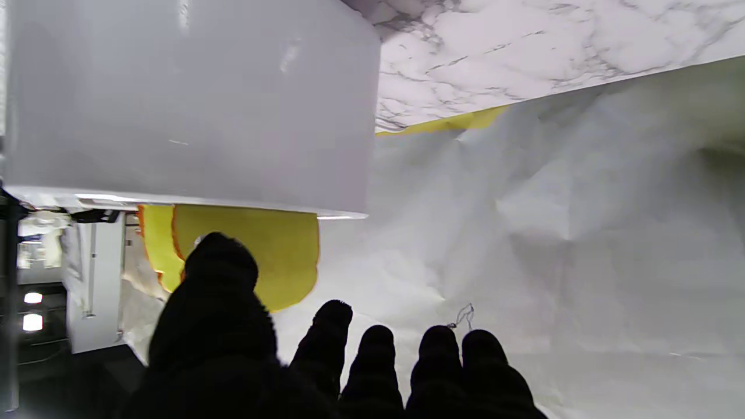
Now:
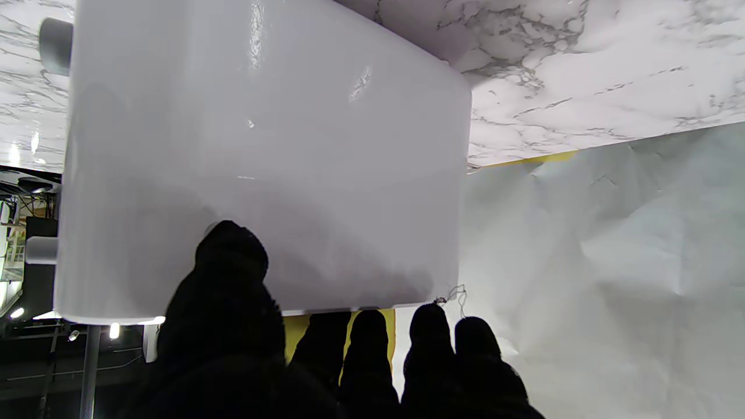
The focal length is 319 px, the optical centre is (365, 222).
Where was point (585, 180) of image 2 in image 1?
[500, 145]
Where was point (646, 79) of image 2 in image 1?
[520, 41]
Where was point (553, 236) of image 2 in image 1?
[473, 195]
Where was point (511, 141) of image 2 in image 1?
[428, 99]
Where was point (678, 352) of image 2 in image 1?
[564, 285]
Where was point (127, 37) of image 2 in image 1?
out of view
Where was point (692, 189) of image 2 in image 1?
[580, 151]
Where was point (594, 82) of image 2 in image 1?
[481, 41]
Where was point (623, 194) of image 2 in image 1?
[529, 157]
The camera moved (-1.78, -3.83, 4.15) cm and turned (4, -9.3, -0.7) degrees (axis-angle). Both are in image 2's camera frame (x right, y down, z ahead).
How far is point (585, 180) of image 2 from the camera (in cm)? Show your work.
Same point in image 1: (500, 145)
Lens distortion: small
Without the rotation = (500, 145) rotated by (-4, 9.3, 0.7) degrees = (564, 165)
Disparity in x = 564 - 585 = -21 px
Pixels from centre = 564 - 365 = 199 px
Depth = (focal length * move right - pixels from centre * move ahead) / disparity = (319 * (-1.78) - 199 * 4.15) / (-21) = (-567.82 - 825.85) / (-21) = -1393.67 / (-21) = 66.4 cm
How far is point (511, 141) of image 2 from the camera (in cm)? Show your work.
Same point in image 1: (428, 99)
Lens distortion: small
Without the rotation = (428, 99) rotated by (-4, 9.3, 0.7) degrees = (483, 120)
Disparity in x = 483 - 511 = -28 px
Pixels from centre = 483 - 365 = 118 px
Depth = (focal length * move right - pixels from centre * move ahead) / disparity = (319 * (-1.78) - 118 * 4.15) / (-28) = (-567.82 - 489.7) / (-28) = -1057.52 / (-28) = 37.8 cm
